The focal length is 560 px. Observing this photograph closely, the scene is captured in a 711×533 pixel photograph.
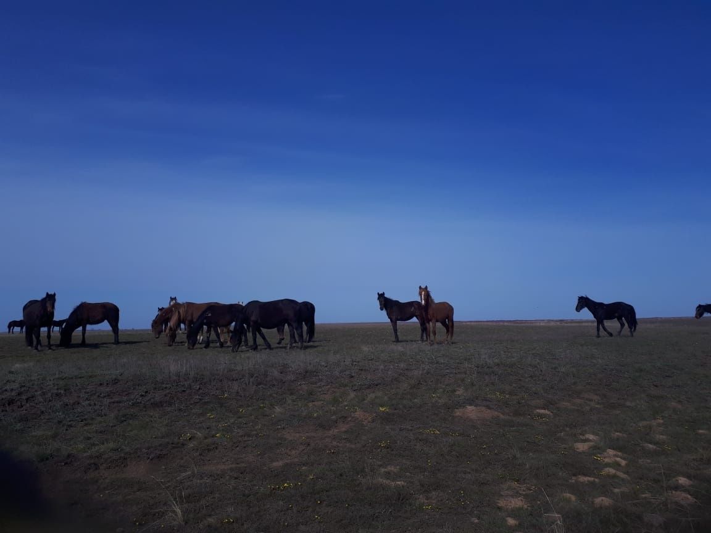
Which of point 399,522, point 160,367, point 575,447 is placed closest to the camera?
point 399,522

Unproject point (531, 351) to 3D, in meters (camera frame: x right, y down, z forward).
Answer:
(6.88, 3.33, 21.83)

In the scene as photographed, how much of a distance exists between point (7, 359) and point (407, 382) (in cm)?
1497

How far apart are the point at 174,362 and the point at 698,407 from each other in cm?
1460

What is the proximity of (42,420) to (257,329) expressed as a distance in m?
11.7

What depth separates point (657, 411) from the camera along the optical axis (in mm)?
13852

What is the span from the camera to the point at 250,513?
7867 mm

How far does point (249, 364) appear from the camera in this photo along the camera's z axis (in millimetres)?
15922

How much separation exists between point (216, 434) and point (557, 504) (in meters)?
6.09

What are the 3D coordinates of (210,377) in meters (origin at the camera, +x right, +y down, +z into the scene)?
(-3.68, 2.83, 14.16)

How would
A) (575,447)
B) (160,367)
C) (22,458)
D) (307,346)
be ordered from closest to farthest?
(22,458) → (575,447) → (160,367) → (307,346)

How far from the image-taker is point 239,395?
1302 cm

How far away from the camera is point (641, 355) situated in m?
22.3

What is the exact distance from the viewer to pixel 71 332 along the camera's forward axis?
85.0 ft

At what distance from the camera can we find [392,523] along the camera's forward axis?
25.7 ft

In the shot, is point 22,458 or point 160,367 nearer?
point 22,458

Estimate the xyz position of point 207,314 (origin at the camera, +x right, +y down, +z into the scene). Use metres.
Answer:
(-6.34, 2.07, 23.80)

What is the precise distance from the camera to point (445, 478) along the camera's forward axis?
30.5ft

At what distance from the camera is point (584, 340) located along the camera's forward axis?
96.7ft

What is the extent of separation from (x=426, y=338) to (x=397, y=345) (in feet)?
17.7

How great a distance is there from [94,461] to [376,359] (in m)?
10.2

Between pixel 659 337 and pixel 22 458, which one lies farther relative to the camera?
pixel 659 337

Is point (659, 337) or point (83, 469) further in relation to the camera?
point (659, 337)
